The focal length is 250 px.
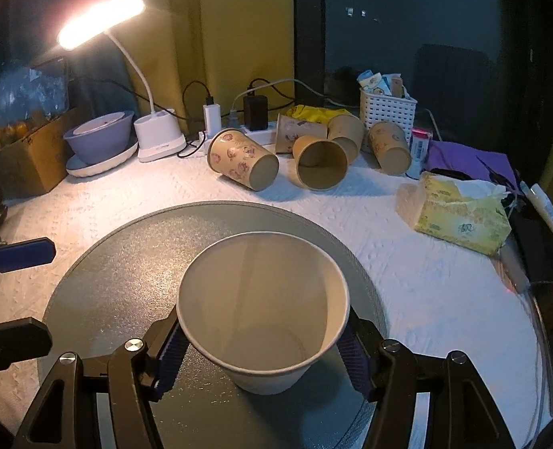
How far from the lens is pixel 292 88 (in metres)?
0.454

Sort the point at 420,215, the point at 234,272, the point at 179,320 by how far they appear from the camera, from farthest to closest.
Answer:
the point at 420,215 → the point at 234,272 → the point at 179,320

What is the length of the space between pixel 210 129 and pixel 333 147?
9.49 inches

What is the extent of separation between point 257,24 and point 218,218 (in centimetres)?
37.2

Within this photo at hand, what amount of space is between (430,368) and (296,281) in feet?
0.267

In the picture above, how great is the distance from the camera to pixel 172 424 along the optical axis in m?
0.106

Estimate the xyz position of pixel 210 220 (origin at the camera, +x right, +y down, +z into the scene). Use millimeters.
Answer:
(-74, -5, 270)

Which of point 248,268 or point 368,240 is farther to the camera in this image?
point 368,240

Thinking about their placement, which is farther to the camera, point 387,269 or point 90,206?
point 90,206

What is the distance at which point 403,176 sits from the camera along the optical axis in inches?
14.02

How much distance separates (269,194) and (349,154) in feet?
0.505

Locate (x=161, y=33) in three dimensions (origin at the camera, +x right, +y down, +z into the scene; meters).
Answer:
(-0.205, -0.357, 0.315)

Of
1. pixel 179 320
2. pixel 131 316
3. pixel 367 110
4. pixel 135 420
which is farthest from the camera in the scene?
pixel 367 110

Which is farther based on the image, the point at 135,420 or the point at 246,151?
the point at 246,151

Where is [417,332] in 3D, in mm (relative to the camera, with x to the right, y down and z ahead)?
(114, 84, 159)

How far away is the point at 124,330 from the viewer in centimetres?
15.8

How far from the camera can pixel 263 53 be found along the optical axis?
1.280ft

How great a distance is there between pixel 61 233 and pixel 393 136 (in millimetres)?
519

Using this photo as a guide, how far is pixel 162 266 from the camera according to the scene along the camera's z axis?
215 mm

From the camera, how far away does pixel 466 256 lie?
21.5 cm

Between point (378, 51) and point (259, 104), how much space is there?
336 mm

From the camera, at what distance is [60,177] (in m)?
0.369

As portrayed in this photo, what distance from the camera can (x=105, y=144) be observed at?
370mm
